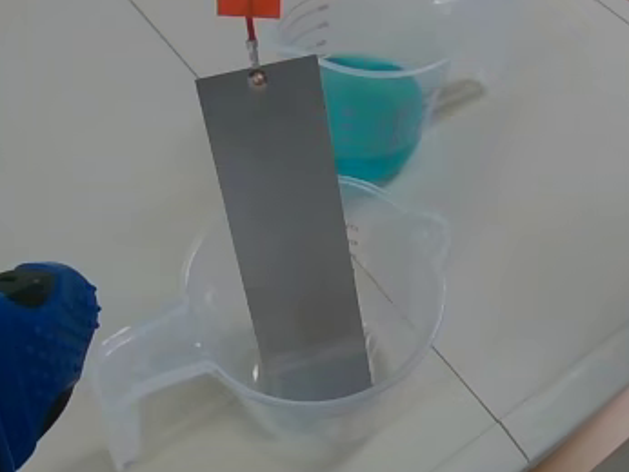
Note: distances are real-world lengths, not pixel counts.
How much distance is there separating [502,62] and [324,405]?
0.254 metres

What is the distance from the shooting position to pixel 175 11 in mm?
452

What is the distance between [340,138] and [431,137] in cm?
6.9

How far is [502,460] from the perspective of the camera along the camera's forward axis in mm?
303

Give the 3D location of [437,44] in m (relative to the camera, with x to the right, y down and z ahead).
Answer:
(0.064, -0.101, 0.382)

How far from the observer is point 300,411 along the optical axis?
0.311 m

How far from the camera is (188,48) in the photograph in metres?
0.436

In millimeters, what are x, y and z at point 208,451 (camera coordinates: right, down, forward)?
(-46, 92, 301)

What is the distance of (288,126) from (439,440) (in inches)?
5.93

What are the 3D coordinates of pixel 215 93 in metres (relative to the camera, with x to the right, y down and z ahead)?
(-0.034, -0.049, 0.248)

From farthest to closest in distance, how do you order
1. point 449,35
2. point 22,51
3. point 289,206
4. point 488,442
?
point 22,51
point 449,35
point 488,442
point 289,206

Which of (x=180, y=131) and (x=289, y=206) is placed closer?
(x=289, y=206)

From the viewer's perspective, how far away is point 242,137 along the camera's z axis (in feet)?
0.838

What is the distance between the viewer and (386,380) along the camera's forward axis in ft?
1.038

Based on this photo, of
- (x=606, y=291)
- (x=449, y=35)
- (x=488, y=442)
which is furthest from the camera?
(x=449, y=35)

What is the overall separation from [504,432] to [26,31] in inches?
14.08

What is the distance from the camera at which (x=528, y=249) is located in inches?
14.30

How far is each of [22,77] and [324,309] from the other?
247 mm

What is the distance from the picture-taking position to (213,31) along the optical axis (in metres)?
0.444

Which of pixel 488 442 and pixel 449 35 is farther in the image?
pixel 449 35

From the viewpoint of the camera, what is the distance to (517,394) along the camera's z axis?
319mm

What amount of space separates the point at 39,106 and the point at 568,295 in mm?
304
